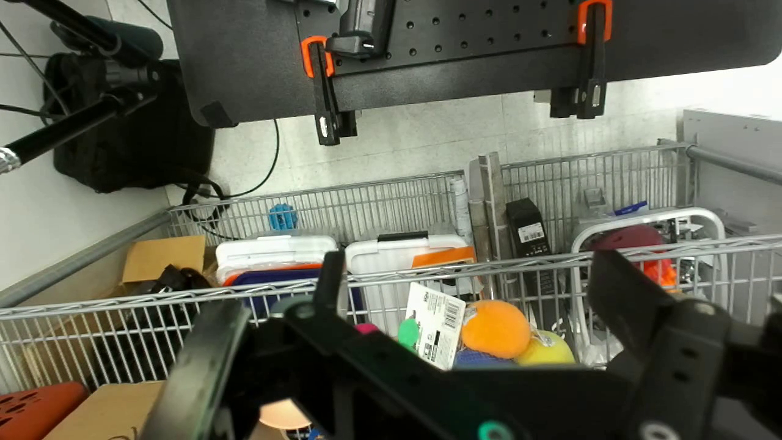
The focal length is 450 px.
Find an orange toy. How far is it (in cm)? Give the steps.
Location: (495, 330)
Edge pixels: (465, 322), (530, 335)
Size in the image = sqrt((530 - 465)^2 + (335 - 322)^2) = 66 px
Real size ≈ 7.7 cm
Distance from the camera = focal length * real size / size in the image = 450 * 7.7 / 66 = 52.5 cm
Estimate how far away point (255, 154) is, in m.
1.303
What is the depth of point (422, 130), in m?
1.246
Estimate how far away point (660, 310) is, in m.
0.124
